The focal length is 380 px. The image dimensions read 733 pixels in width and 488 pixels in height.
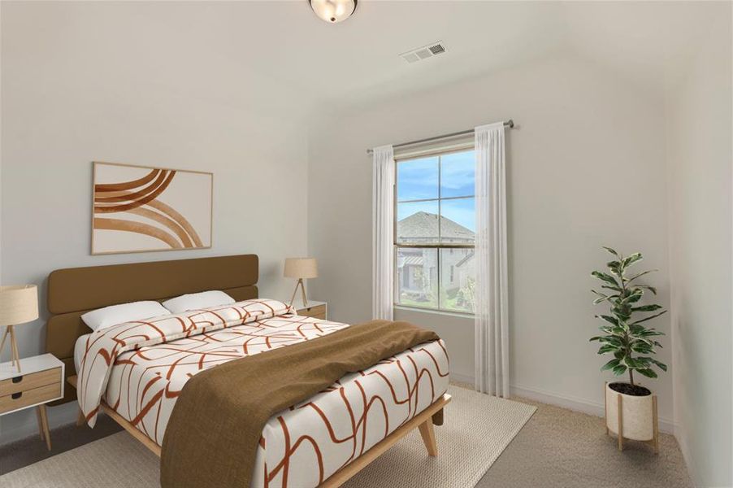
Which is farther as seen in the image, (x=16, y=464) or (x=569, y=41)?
(x=569, y=41)

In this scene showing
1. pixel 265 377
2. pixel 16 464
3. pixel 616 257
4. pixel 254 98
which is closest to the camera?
pixel 265 377

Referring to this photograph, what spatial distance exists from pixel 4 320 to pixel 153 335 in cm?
78

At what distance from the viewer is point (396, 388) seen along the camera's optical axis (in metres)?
2.00

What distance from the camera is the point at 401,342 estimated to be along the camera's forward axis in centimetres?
229

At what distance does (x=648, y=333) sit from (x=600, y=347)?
43 centimetres

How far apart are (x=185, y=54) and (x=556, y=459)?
3879 mm

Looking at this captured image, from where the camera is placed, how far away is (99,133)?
293 cm

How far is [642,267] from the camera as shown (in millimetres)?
2709

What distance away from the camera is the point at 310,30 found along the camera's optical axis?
2.77 m

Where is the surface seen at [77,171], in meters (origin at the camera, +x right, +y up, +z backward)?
(-2.16, 0.54, -2.83)

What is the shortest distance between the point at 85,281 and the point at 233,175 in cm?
163

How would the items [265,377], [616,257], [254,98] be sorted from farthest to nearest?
[254,98], [616,257], [265,377]

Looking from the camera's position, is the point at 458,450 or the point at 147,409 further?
the point at 458,450

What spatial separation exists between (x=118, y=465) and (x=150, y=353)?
68 centimetres

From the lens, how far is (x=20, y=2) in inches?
89.1

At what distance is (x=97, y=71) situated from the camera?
2877 mm

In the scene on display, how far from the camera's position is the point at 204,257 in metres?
3.63

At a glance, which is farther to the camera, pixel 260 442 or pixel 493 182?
pixel 493 182

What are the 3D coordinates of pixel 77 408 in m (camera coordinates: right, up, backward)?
(-2.13, -1.22, -2.80)

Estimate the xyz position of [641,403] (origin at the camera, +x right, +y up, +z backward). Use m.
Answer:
(1.67, -0.96, -2.30)

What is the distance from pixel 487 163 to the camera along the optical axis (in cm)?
329

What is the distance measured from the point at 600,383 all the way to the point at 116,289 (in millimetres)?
3803
